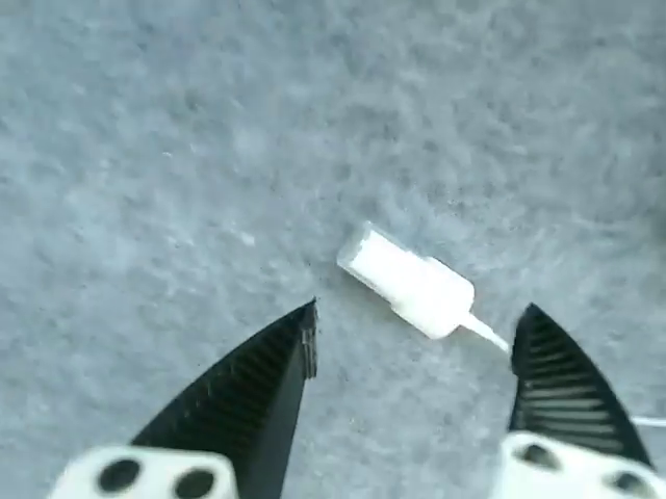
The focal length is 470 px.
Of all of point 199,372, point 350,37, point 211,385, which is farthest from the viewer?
point 199,372

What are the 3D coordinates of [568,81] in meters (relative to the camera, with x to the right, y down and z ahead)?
(0.071, -0.051, 0.142)

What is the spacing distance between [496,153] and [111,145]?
12.3cm

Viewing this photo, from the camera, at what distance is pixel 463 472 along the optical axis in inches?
7.73

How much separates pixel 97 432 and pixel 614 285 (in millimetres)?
207

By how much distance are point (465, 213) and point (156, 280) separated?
0.110 metres

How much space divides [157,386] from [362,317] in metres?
0.085

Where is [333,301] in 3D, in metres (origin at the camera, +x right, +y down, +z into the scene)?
(0.001, 0.019, 0.169)

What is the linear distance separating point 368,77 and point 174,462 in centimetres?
11.6

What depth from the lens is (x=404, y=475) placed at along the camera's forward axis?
19.7 cm

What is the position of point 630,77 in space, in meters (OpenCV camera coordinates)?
(0.090, -0.052, 0.141)

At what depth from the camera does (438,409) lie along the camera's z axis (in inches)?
7.28

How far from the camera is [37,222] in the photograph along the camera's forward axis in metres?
0.161

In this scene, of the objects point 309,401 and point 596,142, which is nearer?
point 596,142

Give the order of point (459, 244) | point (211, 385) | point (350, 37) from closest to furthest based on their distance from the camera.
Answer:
point (211, 385) < point (350, 37) < point (459, 244)

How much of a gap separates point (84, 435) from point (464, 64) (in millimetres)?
200

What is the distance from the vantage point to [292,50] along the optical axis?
5.54 inches

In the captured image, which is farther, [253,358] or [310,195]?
[310,195]

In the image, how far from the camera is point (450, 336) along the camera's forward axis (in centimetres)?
17.3

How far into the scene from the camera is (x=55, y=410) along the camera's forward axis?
0.190 metres

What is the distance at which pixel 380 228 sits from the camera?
0.159m

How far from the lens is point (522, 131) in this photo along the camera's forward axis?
14.8 cm

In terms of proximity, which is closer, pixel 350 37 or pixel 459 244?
pixel 350 37
